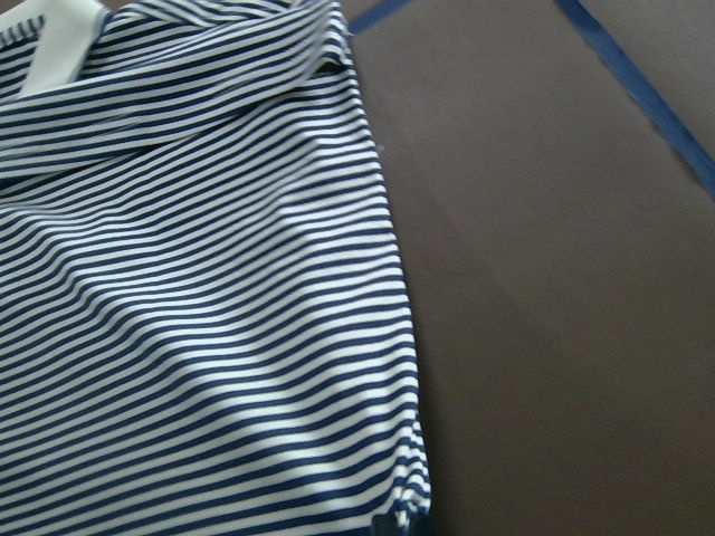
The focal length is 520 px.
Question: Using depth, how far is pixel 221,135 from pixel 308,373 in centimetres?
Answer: 13.8 centimeters

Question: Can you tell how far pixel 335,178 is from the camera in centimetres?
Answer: 25.8 centimeters

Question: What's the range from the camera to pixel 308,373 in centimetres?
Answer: 23.8 centimeters

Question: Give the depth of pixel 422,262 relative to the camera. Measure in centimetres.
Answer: 24.3 centimeters

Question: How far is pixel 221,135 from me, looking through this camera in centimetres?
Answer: 28.1 centimeters

